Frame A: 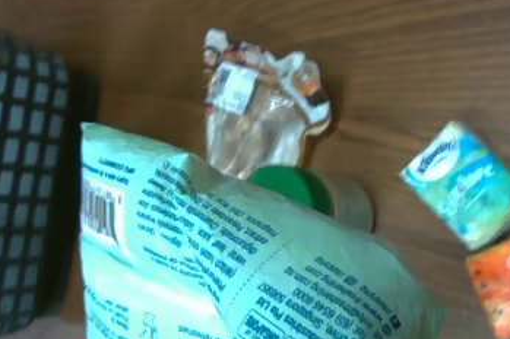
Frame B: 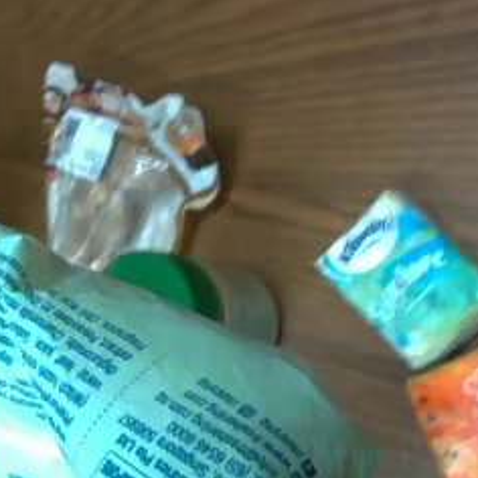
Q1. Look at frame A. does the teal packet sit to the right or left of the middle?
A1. Right.

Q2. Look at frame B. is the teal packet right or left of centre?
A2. Right.

